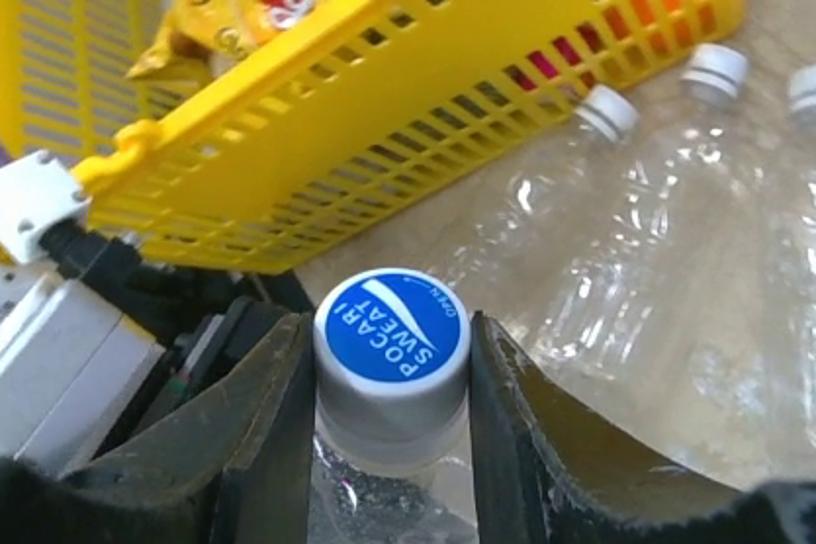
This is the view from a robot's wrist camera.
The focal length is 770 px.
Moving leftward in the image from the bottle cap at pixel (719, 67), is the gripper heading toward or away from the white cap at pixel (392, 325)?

Toward.

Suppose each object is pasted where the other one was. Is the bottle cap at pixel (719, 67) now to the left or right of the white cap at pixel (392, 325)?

Left.

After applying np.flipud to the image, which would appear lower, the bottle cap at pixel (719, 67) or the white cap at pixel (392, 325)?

The bottle cap.

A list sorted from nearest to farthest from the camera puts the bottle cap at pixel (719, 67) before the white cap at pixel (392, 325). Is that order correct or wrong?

Wrong.

